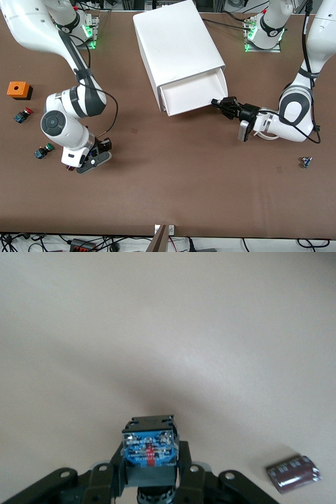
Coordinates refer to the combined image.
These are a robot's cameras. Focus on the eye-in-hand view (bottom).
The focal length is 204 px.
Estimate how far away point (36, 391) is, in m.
0.284
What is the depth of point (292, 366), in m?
0.261
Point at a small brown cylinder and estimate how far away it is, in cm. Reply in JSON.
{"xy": [294, 474], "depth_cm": 24.4}
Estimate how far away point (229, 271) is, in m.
0.262
